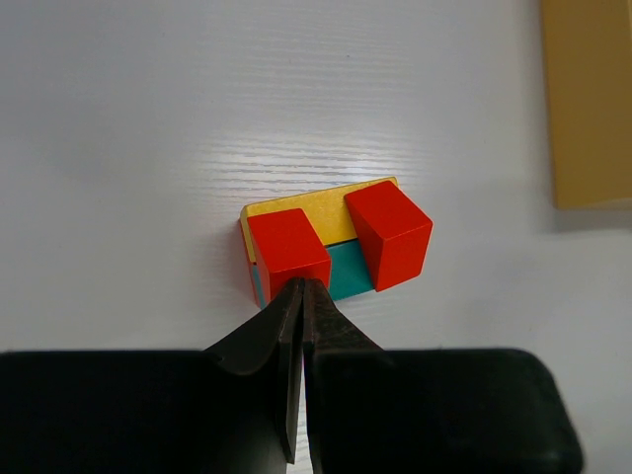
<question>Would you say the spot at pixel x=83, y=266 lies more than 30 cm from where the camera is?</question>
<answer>Nope.</answer>
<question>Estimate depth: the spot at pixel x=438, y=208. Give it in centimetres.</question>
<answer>25.0 cm.</answer>
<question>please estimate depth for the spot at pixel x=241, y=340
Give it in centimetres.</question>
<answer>8.6 cm.</answer>
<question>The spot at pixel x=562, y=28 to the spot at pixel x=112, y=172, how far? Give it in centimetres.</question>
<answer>31.3 cm.</answer>
